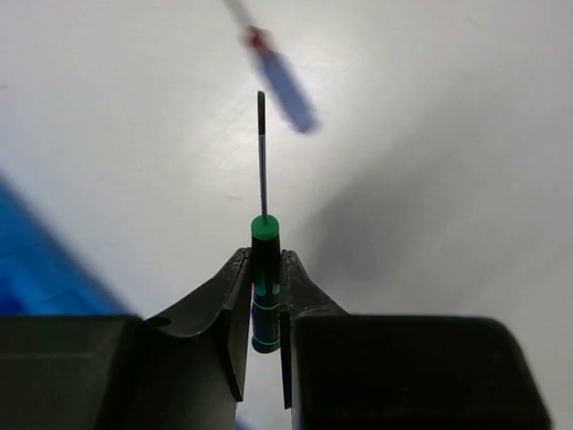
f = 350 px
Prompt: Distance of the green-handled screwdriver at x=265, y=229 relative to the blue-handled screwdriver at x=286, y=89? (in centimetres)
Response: Approximately 14.3 centimeters.

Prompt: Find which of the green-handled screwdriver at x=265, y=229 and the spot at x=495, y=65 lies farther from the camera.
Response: The spot at x=495, y=65.

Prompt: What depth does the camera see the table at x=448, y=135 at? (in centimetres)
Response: Approximately 23.8 centimeters.

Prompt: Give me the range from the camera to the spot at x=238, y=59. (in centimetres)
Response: Approximately 24.3 centimeters.

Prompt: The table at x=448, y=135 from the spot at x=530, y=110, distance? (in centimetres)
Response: Approximately 5.3 centimeters.

